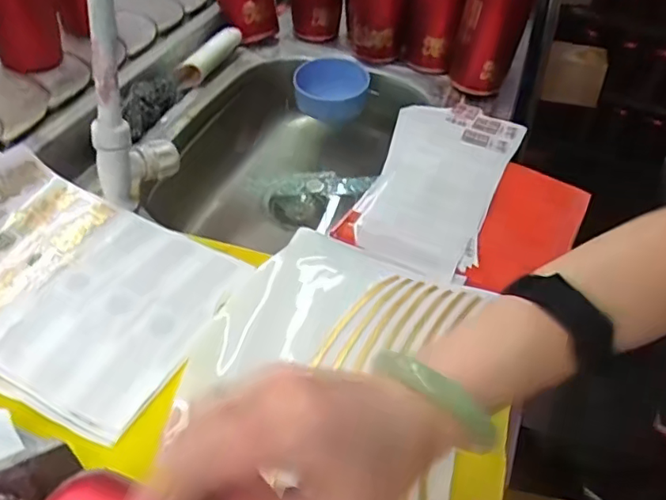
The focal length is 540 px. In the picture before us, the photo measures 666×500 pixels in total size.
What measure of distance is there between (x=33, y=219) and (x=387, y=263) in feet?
1.16

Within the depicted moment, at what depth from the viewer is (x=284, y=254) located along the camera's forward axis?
50.4 cm

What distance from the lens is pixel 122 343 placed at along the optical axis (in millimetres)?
452

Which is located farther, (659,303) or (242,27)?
(242,27)

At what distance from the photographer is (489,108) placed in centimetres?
75.4

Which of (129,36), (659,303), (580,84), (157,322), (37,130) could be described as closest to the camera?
(659,303)

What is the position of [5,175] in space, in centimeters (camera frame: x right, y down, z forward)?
(-32.9, -7.5, 54.6)

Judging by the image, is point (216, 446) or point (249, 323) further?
point (249, 323)

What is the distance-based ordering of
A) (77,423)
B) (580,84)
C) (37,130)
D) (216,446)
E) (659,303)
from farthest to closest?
(580,84) > (37,130) > (77,423) > (659,303) > (216,446)

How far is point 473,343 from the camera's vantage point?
1.025 ft

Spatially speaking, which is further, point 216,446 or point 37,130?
point 37,130

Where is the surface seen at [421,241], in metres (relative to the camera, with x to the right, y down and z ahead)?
(0.089, -0.008, 0.546)

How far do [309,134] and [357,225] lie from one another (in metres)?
0.31

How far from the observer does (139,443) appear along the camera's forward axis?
15.37 inches

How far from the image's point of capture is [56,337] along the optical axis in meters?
0.45

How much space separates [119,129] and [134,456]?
0.30 meters

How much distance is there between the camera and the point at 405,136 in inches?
25.01

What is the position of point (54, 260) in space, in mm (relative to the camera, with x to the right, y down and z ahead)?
(-258, 10, 506)

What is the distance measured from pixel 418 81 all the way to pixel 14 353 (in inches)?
24.86

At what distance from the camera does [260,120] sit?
95.9 cm

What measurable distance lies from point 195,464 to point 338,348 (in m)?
0.25

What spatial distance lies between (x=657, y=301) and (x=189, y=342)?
33.7 cm

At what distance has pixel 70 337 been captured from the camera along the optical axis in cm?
45.0
